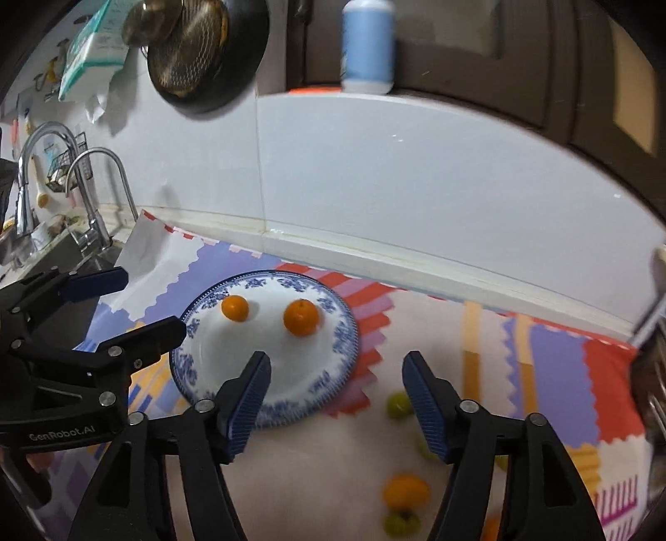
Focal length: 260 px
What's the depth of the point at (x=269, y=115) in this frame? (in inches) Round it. 10 in
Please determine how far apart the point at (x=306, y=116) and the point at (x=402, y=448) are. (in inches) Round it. 14 in
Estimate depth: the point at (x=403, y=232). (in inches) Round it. 12 in
